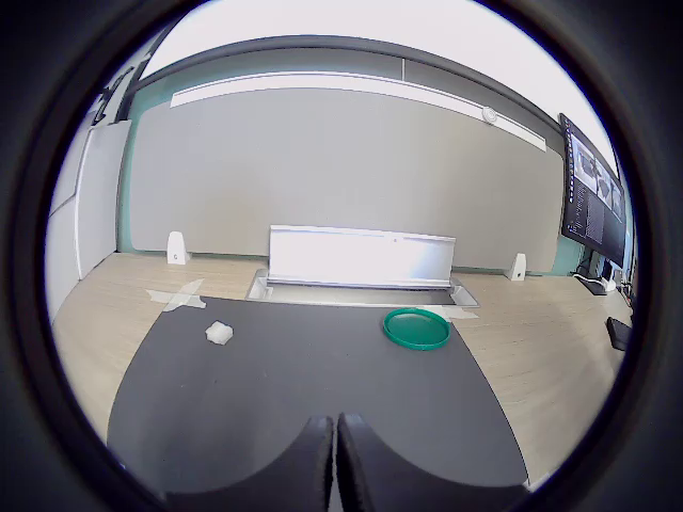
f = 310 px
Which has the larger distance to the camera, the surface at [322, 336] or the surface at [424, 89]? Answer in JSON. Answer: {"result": "surface at [424, 89]"}
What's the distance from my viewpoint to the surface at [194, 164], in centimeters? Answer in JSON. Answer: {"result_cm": 43.6}
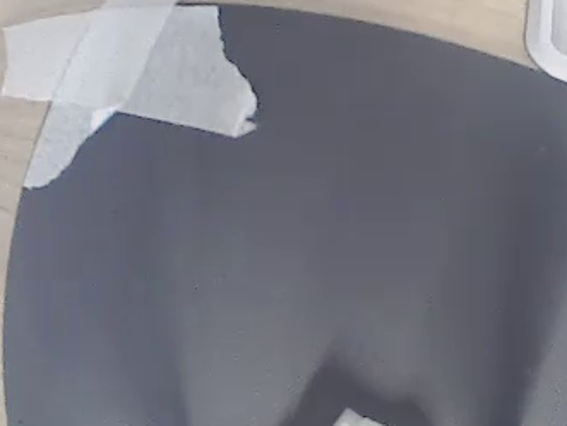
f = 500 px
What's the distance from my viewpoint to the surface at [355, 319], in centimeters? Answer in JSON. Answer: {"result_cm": 8.7}
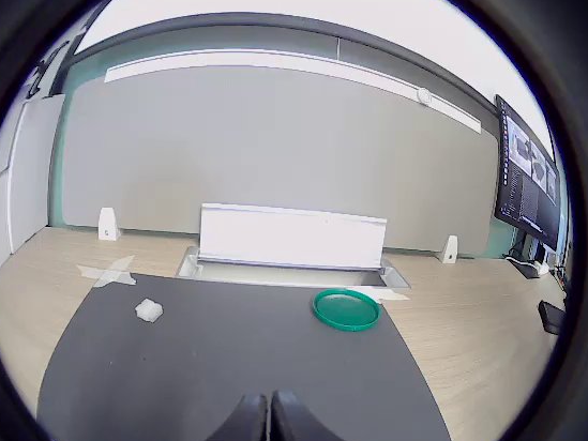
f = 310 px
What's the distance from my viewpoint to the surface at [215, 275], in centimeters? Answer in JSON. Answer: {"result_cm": 43.7}
